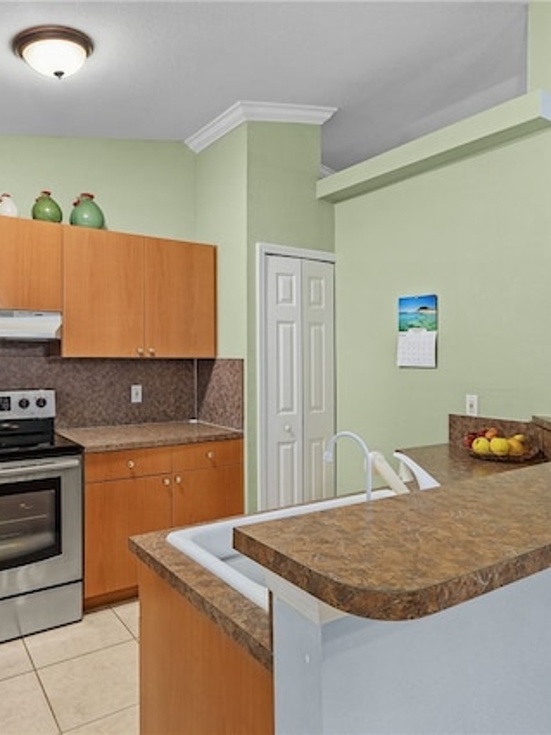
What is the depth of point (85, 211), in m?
3.344
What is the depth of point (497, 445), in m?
2.479
